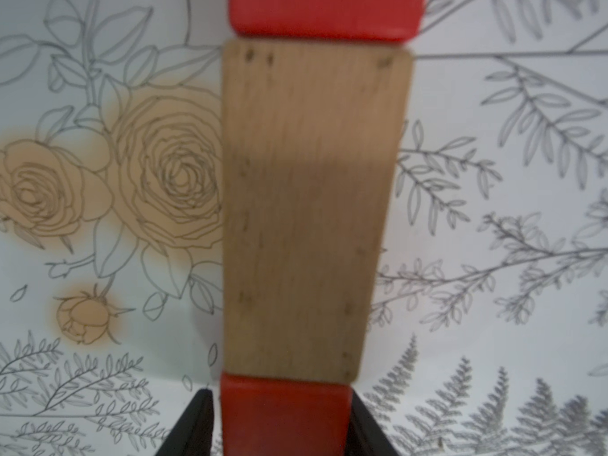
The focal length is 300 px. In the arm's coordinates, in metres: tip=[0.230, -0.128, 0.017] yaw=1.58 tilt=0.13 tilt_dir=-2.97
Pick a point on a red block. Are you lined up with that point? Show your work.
Red block: at (285, 420)
Spot straight below the gripper: (271, 401)
Gap right in the picture ~ 0.003 m
Gap up in the picture ~ 0.018 m (measured parallel to the ground, though from here the point appears below the landing spot)
Picture right, in the arm's axes = (cos(yaw), sin(yaw)) = (cos(1.58), sin(1.58)) = (-0.009, 1.000)
Picture up, in the arm's axes = (-sin(yaw), cos(yaw)) = (-1.000, -0.009)
Move = gap right * picture right + gap up * picture up = 0.003 * (-0.009, 1.000) + 0.018 * (-1.000, -0.009) = (-0.018, 0.003) m
Goal = tip + move = (0.230, -0.128) + (-0.018, 0.003) = (0.212, -0.125) m
Distance to move = sqrt((-0.018)**2 + 0.003**2) = 0.018 m
Lined up (within 0.02 m)? 0.018 < 0.02, so yes
